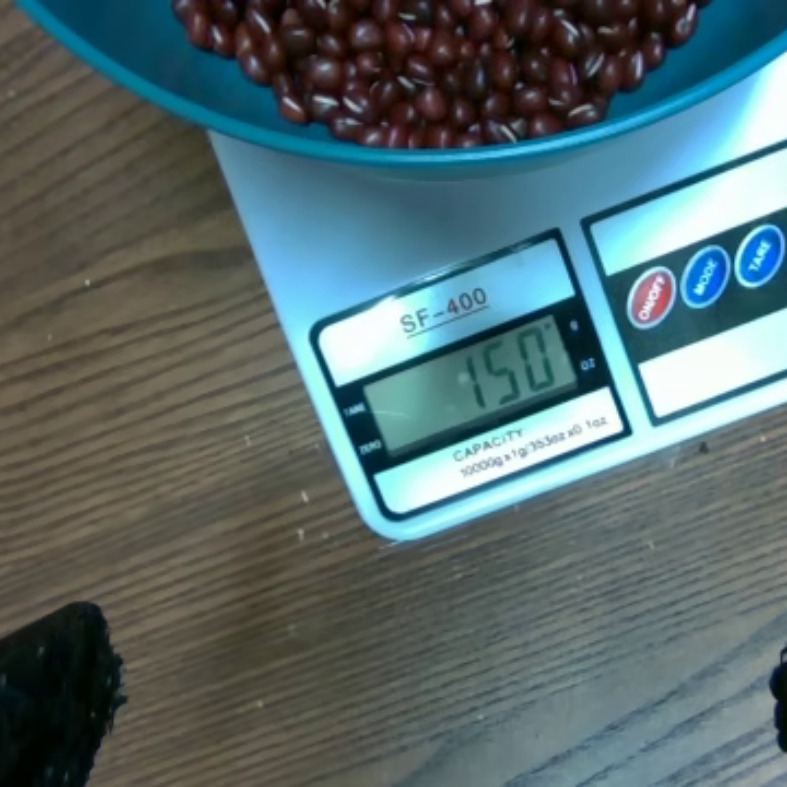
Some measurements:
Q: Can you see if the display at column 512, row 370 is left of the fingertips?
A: no
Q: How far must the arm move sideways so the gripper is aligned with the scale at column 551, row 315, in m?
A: My estimate is 0.023 m right.
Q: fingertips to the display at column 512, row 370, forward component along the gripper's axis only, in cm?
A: That'd be 9.5 cm.
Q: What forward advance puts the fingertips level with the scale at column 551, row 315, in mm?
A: Something like 99 mm.
